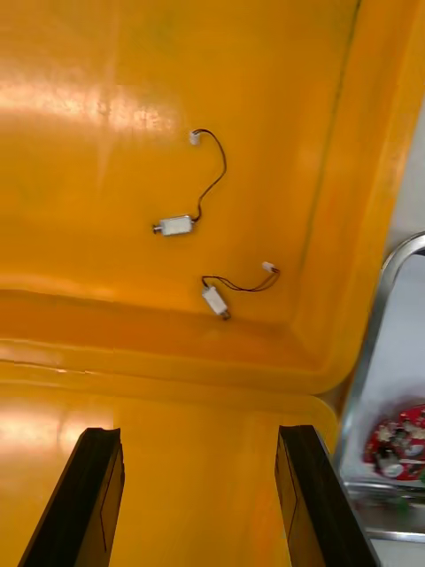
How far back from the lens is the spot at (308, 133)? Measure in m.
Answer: About 0.239 m.
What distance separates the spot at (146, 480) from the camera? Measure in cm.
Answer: About 29.6 cm.
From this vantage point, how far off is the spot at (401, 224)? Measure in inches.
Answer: About 10.2 in.
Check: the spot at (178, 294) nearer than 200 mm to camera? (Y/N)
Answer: N.
